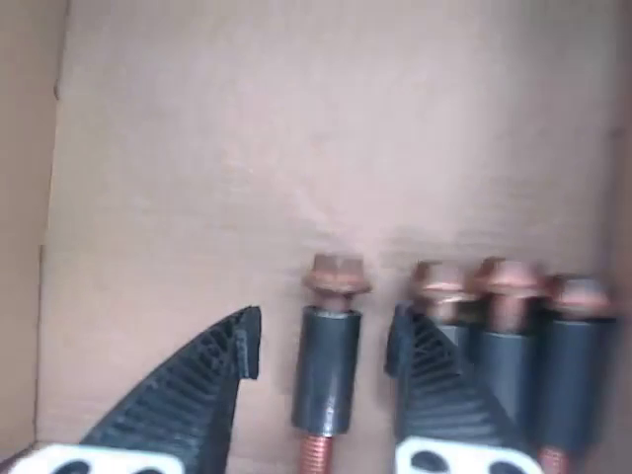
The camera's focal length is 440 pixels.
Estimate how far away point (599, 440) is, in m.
0.121
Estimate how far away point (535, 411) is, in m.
0.117
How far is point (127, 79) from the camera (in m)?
0.156
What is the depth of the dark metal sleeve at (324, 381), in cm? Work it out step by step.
True span ≈ 3.3 cm
Edge pixels: (319, 434), (332, 313)
Span in pixels = √((332 - 319)² + (434 - 313)²) = 122 px
Distance from the camera = focal length · true span / span in pixels = 440 · 3.3 / 122 = 11.9 cm
